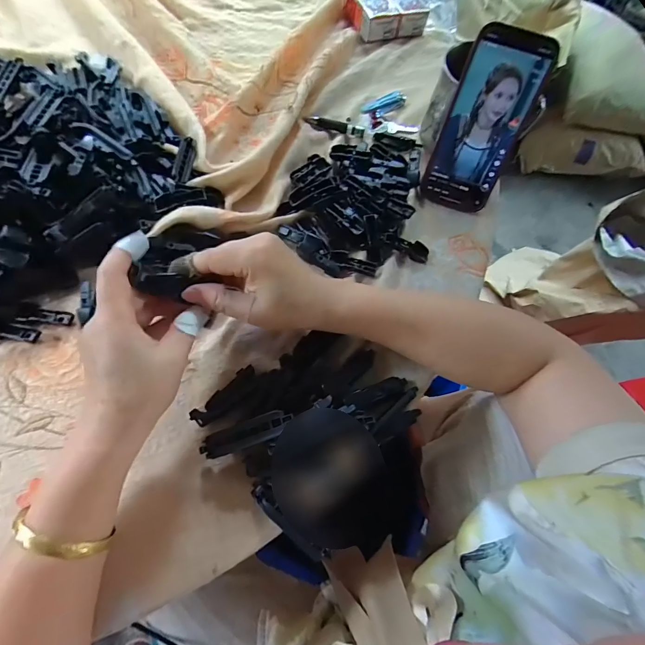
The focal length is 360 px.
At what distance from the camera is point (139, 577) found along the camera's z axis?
258 mm

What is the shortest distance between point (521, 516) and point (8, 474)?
38.1 cm

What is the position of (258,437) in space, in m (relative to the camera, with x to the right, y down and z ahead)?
(-0.048, 0.087, 0.271)

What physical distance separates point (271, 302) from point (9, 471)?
9.65 inches

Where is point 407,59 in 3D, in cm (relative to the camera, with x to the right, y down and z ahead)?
(12.5, -38.8, 52.8)

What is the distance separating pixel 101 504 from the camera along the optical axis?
22.6 cm

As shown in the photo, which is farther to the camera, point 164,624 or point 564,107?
point 564,107

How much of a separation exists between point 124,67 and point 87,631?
58.1cm

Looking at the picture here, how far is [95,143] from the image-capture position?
35.7 centimetres

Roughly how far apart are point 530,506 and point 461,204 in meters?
0.309

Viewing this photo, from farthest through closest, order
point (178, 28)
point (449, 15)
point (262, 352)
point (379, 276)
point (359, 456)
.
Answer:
point (449, 15)
point (178, 28)
point (379, 276)
point (262, 352)
point (359, 456)

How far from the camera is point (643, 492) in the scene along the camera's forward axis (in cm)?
20.3

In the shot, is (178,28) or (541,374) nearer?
(541,374)

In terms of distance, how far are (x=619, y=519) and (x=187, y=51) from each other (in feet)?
2.059

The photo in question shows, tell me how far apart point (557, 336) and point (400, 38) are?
508 mm

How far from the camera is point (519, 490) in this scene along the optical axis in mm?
252

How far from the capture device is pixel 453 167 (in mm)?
395

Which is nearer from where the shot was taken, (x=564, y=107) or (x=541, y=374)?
(x=541, y=374)

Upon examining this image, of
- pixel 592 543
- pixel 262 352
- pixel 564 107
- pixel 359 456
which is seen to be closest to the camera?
pixel 592 543

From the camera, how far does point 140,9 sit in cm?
52.4

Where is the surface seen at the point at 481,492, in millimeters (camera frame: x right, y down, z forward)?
(164, 175, 368)

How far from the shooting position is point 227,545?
270mm

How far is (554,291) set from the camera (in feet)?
3.668
